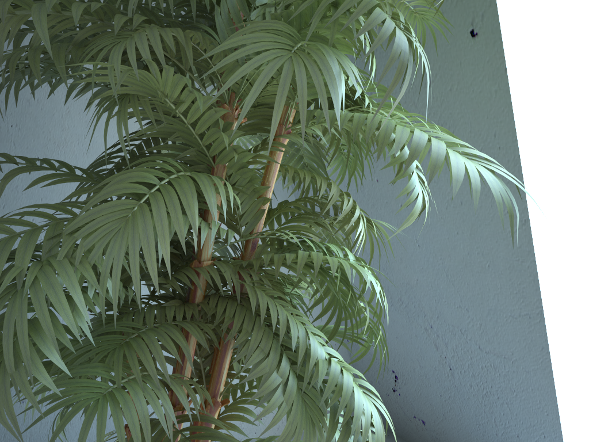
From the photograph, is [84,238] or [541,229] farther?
[541,229]

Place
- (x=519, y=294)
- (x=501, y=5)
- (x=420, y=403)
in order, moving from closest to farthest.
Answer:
(x=501, y=5) → (x=519, y=294) → (x=420, y=403)

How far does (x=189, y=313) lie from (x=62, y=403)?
0.25 metres

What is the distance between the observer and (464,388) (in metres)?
2.13

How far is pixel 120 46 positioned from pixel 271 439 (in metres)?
0.77

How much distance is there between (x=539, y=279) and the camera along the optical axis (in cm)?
158

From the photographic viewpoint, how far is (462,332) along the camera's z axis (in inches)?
77.4

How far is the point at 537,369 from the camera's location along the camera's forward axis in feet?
5.80

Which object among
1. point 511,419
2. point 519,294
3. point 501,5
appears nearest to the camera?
point 501,5

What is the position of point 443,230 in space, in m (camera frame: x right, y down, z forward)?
(0.52, 0.03, 1.78)

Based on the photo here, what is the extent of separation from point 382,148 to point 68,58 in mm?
619

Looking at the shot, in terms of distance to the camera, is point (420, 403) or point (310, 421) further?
point (420, 403)

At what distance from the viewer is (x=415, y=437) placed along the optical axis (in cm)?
263

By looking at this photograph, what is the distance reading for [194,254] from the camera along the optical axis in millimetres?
899

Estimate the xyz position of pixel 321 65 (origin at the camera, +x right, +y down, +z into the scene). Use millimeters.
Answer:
(28, -159, 523)

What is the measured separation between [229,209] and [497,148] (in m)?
0.93

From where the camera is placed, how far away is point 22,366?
0.52 meters

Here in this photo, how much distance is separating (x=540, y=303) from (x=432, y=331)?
0.56m

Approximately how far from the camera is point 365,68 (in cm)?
169

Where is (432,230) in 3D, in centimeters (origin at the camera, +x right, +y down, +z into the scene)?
(49, 3, 182)

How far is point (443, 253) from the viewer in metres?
1.83

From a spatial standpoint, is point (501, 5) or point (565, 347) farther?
point (565, 347)

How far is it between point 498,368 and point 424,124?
1257 millimetres
